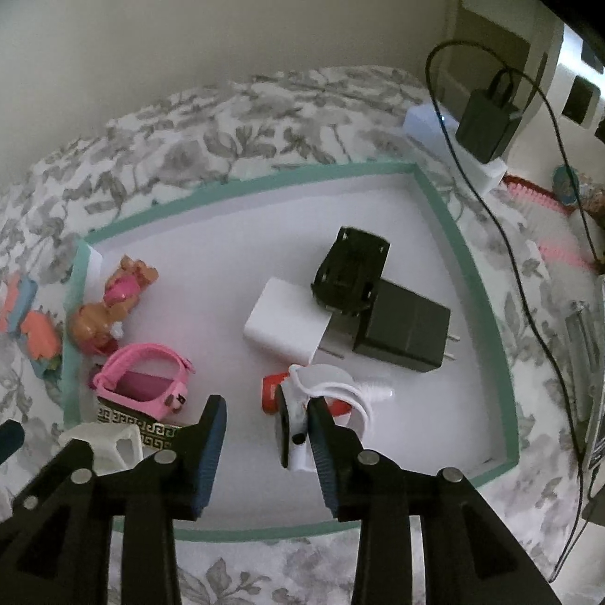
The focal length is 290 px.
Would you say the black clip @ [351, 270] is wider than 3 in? no
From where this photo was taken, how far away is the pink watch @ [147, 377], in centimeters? approx. 18.1 cm
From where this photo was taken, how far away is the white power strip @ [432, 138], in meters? approx. 0.204 m
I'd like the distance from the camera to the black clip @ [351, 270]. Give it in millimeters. approx. 153 mm
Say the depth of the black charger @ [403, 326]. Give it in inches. approx. 5.7 in
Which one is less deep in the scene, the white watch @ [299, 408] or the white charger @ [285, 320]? the white watch
